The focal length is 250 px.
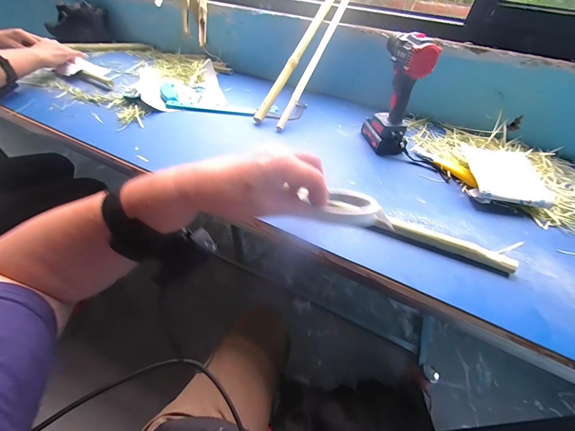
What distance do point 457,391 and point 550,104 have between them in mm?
1146

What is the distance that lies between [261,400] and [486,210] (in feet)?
1.97

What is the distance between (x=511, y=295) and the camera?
36.4 cm

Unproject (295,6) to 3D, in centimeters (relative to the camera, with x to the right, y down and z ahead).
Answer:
(2.8, -69.8, 82.8)

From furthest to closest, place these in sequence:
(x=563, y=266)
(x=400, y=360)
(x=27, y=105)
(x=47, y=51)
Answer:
(x=400, y=360)
(x=47, y=51)
(x=27, y=105)
(x=563, y=266)

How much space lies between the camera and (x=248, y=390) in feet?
1.70

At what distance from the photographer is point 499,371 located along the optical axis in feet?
3.57

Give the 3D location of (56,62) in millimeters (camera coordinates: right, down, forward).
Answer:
(-700, -464, 750)

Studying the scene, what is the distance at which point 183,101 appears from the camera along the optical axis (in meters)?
0.70

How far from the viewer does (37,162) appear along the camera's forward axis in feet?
3.19

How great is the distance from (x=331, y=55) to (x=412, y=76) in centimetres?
33.7

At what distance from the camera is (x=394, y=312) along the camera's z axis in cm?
118.2

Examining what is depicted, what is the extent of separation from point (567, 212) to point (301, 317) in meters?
0.97

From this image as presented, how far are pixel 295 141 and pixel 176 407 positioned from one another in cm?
61.5

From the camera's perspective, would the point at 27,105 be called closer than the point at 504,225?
No

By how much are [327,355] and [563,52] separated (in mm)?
1186

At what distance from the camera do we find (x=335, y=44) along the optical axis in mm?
719

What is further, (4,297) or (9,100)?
(9,100)

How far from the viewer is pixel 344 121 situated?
0.71m

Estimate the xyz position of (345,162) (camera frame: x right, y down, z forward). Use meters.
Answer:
(0.133, -0.122, 0.571)

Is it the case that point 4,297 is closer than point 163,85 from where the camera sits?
Yes

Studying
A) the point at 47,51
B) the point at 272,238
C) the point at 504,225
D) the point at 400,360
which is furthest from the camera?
the point at 272,238

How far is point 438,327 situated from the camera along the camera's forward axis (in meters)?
1.17
